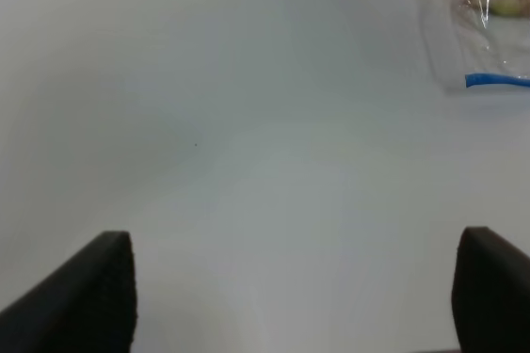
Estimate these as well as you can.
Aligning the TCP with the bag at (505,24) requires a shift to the right.
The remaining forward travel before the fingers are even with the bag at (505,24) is 37.0 cm.
